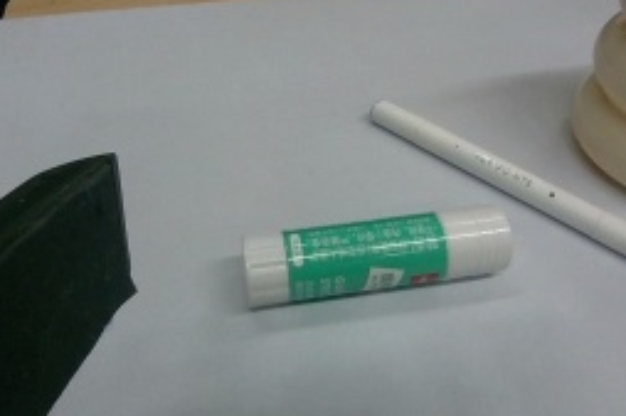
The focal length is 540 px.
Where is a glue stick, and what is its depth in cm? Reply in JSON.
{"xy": [378, 252], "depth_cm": 18.6}
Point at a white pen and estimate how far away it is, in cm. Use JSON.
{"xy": [506, 180], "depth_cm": 23.9}
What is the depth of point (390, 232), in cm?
18.9
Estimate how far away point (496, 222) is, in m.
0.20
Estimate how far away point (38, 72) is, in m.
0.30
